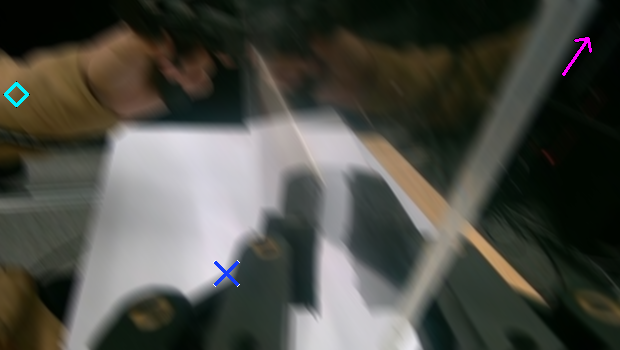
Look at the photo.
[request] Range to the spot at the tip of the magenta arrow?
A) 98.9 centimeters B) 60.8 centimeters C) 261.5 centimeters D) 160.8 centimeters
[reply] D)
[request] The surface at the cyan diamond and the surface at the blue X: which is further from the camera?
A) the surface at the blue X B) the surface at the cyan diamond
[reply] A)
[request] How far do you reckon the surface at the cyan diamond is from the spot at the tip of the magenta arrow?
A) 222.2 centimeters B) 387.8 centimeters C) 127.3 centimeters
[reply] A)
